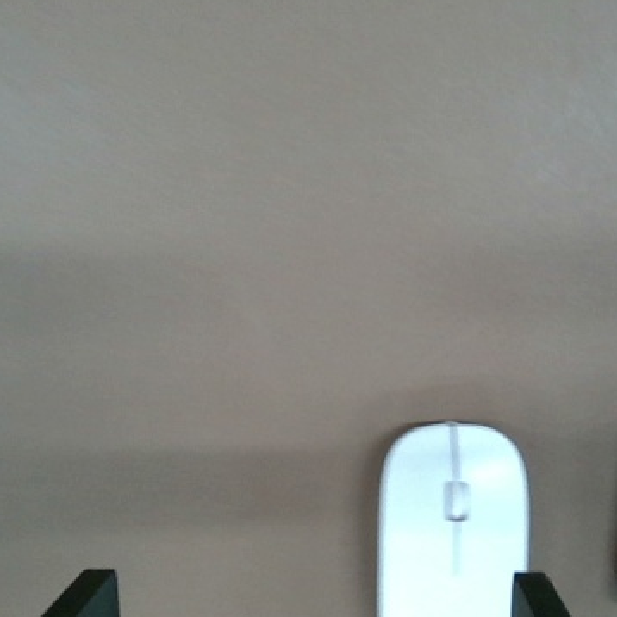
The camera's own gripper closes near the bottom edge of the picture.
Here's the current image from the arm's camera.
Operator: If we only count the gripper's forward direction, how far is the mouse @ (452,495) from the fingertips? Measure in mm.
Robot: 86 mm
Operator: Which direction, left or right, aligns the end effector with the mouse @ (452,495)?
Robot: right
